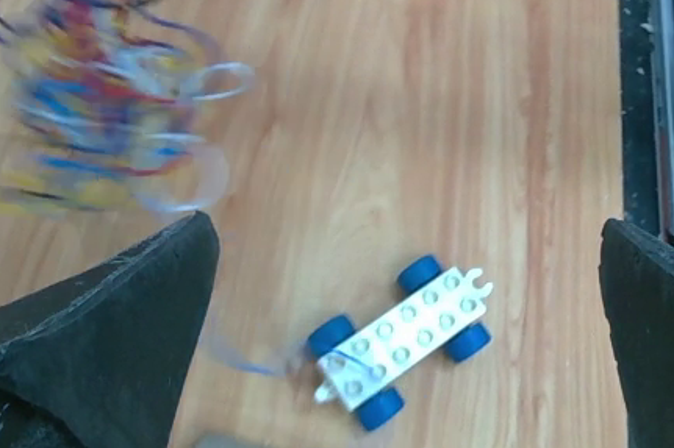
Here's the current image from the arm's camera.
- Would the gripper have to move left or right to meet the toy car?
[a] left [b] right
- [a]
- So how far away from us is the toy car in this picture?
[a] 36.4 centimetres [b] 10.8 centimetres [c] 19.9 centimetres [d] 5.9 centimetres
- [a]
